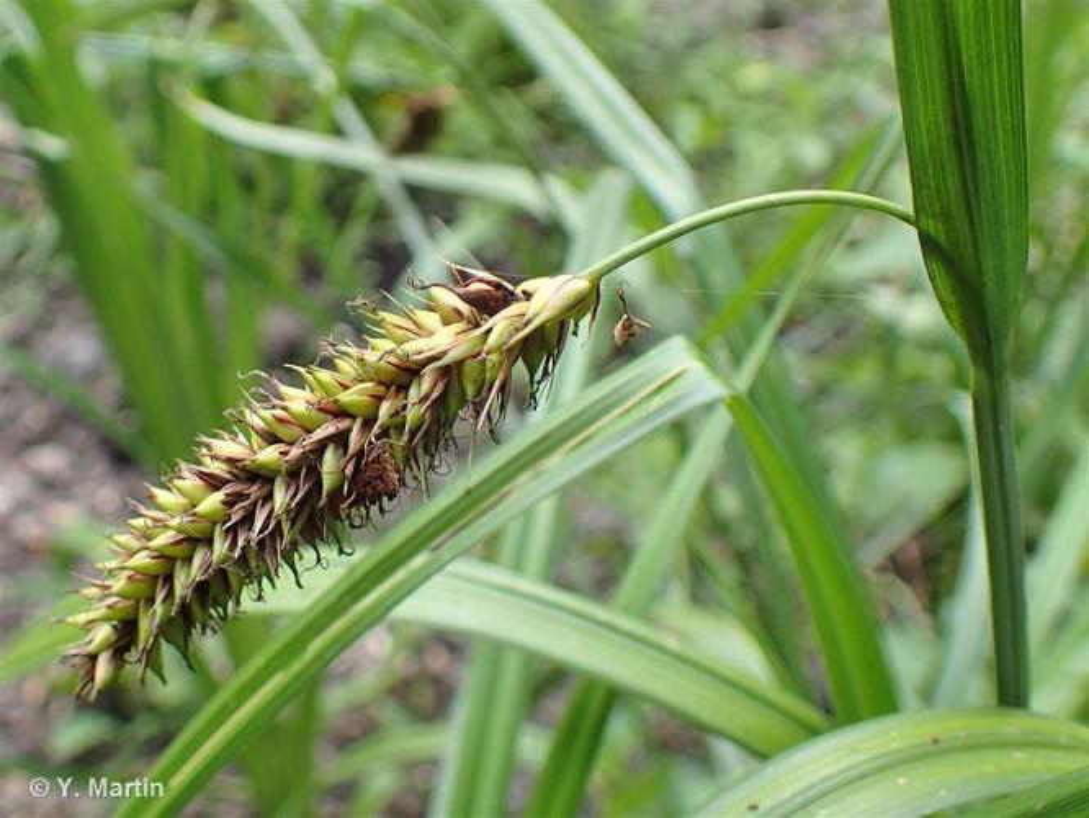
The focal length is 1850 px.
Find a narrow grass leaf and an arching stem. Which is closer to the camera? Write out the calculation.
Narrow grass leaf: pixel (824, 578), depth ~ 17.4 cm
Arching stem: pixel (744, 210), depth ~ 13.3 cm
Compare the depths: 13.3 < 17.4
Closer to the camera: arching stem
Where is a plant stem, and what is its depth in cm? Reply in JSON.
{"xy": [1001, 532], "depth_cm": 15.6}
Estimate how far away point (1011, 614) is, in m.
0.161
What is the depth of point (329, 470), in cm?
13.5
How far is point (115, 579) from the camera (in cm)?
14.3
